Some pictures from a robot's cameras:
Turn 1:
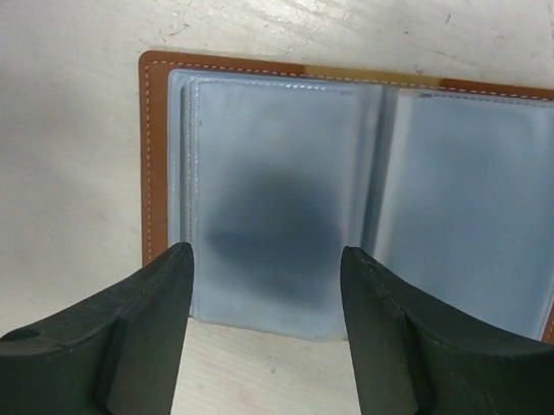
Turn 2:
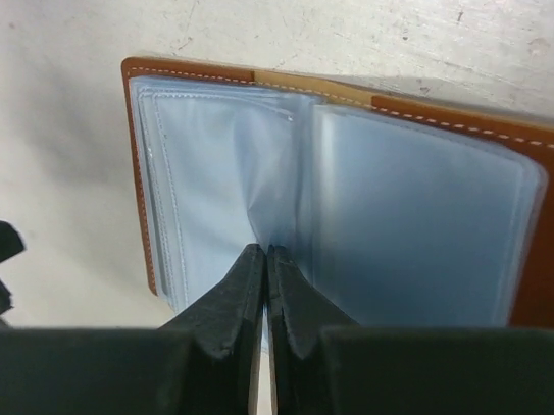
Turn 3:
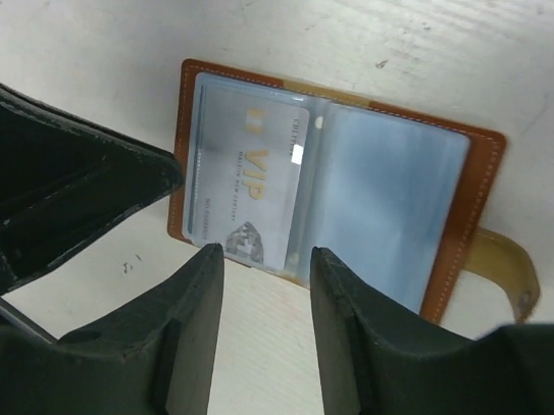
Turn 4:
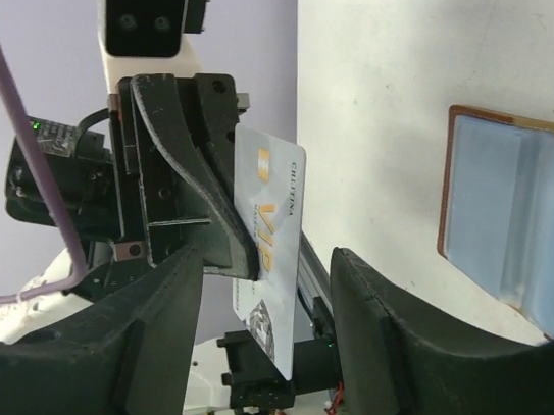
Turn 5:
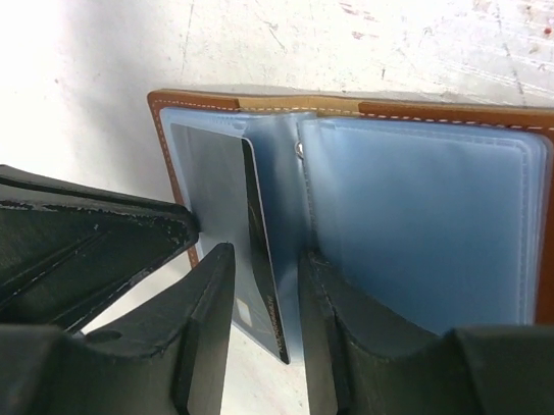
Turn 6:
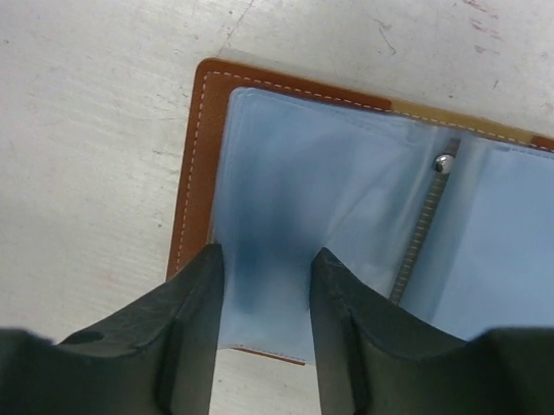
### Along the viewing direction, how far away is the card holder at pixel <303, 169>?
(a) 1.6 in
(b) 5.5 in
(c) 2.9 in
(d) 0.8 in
b

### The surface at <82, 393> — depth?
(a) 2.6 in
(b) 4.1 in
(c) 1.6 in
c

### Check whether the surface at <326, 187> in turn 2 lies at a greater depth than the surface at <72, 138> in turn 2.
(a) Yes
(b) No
b

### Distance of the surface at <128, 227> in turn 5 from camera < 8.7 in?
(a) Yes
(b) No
a

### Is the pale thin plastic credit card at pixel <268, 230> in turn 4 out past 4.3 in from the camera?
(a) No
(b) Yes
b

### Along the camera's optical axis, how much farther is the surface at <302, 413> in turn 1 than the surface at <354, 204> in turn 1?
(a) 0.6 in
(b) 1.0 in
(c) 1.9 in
c

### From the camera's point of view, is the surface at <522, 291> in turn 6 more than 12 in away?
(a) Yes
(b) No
b

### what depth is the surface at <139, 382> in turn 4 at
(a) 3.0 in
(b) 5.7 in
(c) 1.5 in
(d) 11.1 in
a

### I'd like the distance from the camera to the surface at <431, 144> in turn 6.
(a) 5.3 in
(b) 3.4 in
a

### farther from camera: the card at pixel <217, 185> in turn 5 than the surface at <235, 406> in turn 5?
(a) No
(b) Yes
a

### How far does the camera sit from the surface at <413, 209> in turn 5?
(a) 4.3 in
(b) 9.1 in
a

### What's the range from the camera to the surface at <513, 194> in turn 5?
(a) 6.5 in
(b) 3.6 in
b

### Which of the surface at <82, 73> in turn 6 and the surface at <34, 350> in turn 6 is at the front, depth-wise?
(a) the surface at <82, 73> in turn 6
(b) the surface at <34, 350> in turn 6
b

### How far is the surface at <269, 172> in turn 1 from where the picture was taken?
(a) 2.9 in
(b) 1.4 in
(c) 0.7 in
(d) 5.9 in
d

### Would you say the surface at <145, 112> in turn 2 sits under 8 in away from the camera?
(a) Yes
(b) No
a

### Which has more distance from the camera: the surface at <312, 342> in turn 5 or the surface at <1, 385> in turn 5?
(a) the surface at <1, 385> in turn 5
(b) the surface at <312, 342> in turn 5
b

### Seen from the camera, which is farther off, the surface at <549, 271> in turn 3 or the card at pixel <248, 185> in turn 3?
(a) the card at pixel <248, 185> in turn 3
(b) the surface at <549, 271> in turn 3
a

